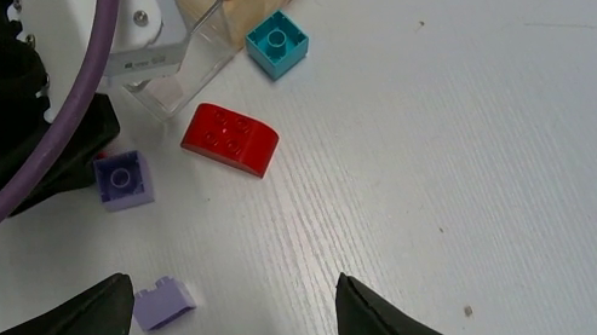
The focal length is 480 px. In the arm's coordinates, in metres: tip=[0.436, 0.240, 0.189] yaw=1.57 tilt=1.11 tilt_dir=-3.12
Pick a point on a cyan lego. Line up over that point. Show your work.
Cyan lego: pixel (275, 42)
Spot straight below the gripper: (252, 315)
Gap right in the picture ≈ 0.015 m
Gap up in the picture ≈ 0.190 m
Picture right, in the arm's axes = (cos(yaw), sin(yaw)) = (cos(1.57), sin(1.57)) = (0.001, 1.000)
Picture up, in the arm's axes = (-sin(yaw), cos(yaw)) = (-1.000, 0.001)
Move = gap right · picture right + gap up · picture up = 0.015 · (0.001, 1.000) + 0.190 · (-1.000, 0.001) = (-0.190, 0.015) m
New position = tip + move = (0.436, 0.240) + (-0.190, 0.015) = (0.246, 0.255) m
Distance to move = √((-0.190)² + 0.015²) = 0.191 m
Lined up before the move (within 0.02 m)? 0.191 ≥ 0.02, so no
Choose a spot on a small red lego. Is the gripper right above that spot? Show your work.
Small red lego: pixel (224, 136)
Spot straight below the gripper: (252, 315)
Gap right in the picture ≈ -0.019 m
Gap up in the picture ≈ 0.118 m
Picture right, in the arm's axes = (cos(yaw), sin(yaw)) = (cos(1.57), sin(1.57)) = (0.001, 1.000)
Picture up, in the arm's axes = (-sin(yaw), cos(yaw)) = (-1.000, 0.001)
Move = gap right · picture right + gap up · picture up = -0.019 · (0.001, 1.000) + 0.118 · (-1.000, 0.001) = (-0.118, -0.019) m
New position = tip + move = (0.436, 0.240) + (-0.118, -0.019) = (0.318, 0.221) m
Distance to move = √((-0.118)² + (-0.019)²) = 0.120 m
Lined up (within 0.02 m)? 0.120 ≥ 0.02, so no
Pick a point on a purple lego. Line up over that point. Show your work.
Purple lego: pixel (122, 175)
Spot straight below the gripper: (252, 315)
Gap right in the picture ≈ -0.088 m
Gap up in the picture ≈ 0.091 m
Picture right, in the arm's axes = (cos(yaw), sin(yaw)) = (cos(1.57), sin(1.57)) = (0.001, 1.000)
Picture up, in the arm's axes = (-sin(yaw), cos(yaw)) = (-1.000, 0.001)
Move = gap right · picture right + gap up · picture up = -0.088 · (0.001, 1.000) + 0.091 · (-1.000, 0.001) = (-0.091, -0.088) m
New position = tip + move = (0.436, 0.240) + (-0.091, -0.088) = (0.345, 0.152) m
Distance to move = √((-0.091)² + (-0.088)²) = 0.127 m
Lined up before the move (within 0.02 m)? 0.127 ≥ 0.02, so no
